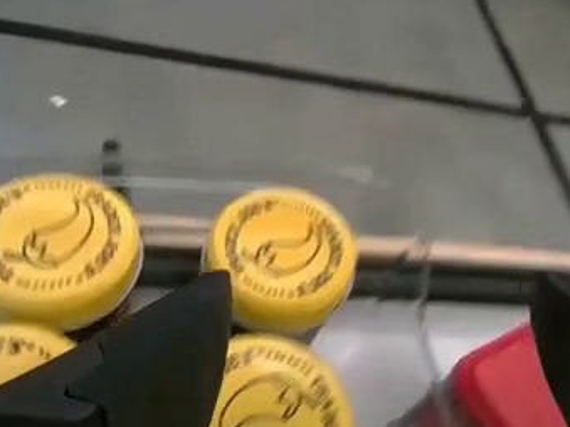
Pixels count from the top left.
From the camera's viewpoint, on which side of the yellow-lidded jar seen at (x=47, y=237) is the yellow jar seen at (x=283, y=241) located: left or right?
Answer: Right.
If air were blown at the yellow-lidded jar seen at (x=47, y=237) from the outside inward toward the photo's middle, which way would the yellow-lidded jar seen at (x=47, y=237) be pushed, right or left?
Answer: Right.
